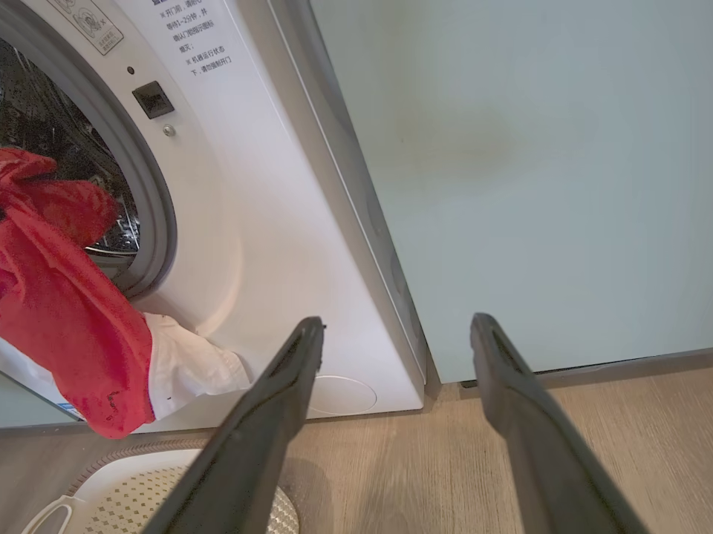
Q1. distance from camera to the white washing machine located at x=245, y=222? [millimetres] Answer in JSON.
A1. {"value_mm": 318}

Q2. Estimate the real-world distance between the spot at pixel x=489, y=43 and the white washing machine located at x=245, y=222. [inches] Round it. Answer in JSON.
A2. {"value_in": 9}

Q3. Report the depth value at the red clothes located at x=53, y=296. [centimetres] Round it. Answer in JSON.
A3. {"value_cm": 35}

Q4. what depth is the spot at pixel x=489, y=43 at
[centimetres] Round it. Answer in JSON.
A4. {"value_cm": 21}

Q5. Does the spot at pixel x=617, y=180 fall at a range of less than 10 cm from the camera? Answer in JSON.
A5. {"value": false}

